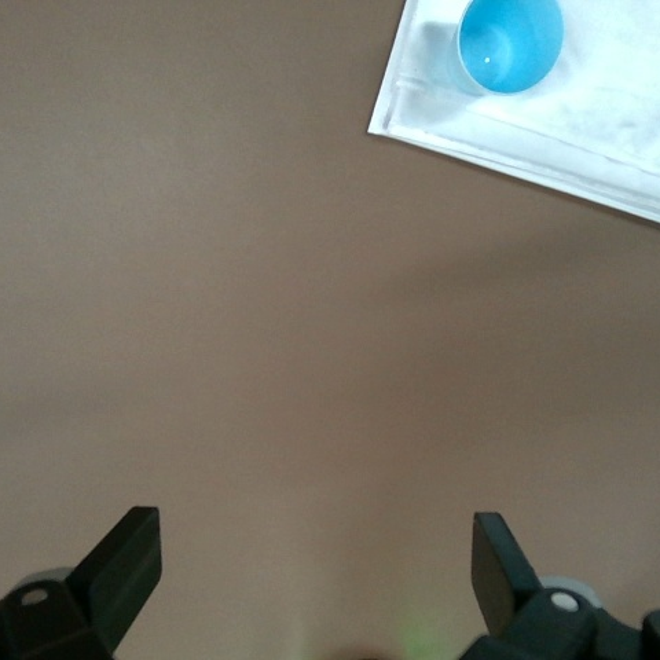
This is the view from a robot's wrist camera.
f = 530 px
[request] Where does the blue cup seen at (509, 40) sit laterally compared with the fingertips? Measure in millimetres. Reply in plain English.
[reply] Lining my fingers up with the blue cup seen at (509, 40) takes a sideways move of 142 millimetres right.
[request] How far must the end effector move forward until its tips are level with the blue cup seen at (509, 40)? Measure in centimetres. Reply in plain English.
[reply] Along the gripper's pointing direction, the blue cup seen at (509, 40) lies ahead of the fingertips by 30.2 centimetres.
